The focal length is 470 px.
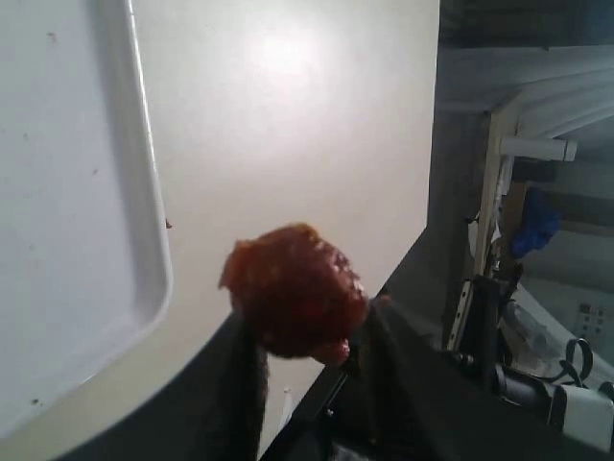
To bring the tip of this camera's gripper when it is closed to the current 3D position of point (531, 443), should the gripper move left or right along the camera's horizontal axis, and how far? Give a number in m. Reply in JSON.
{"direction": "right", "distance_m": 0.026}

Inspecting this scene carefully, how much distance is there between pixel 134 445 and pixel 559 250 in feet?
13.518

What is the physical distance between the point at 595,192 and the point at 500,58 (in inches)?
51.68

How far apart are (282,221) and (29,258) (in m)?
0.240

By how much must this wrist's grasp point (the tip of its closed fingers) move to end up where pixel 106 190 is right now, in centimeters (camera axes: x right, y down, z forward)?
(-11.1, -4.2, 14.3)

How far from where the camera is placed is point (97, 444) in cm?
6.3

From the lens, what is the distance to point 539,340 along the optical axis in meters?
2.455

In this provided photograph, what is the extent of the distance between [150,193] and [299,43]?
21.4 centimetres

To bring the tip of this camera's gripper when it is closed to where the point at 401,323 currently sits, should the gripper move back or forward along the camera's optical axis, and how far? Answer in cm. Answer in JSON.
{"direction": "back", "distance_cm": 1.9}

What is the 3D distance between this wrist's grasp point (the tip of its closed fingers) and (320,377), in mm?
491

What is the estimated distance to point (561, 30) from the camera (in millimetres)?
2342

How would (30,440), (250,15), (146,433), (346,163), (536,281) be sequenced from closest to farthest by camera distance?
1. (146,433)
2. (30,440)
3. (250,15)
4. (346,163)
5. (536,281)

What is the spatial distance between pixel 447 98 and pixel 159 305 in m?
2.122

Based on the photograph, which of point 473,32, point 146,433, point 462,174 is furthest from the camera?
point 473,32

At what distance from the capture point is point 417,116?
772mm

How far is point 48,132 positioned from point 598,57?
2456 millimetres

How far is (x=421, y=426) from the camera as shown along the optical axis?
65 mm

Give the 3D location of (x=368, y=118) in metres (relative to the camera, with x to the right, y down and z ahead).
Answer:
(0.080, -0.114, 0.594)

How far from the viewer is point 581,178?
115.71 inches

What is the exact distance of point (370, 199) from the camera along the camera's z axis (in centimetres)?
64.2

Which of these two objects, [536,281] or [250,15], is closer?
[250,15]

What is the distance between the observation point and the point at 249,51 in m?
0.361

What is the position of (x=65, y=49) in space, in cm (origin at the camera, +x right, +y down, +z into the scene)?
(-11.5, -7.7, 23.0)

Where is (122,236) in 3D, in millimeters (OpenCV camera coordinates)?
(-107, 16, 277)

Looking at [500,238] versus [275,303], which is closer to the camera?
[275,303]

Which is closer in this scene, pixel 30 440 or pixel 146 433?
pixel 146 433

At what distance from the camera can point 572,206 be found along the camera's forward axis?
3.130 meters
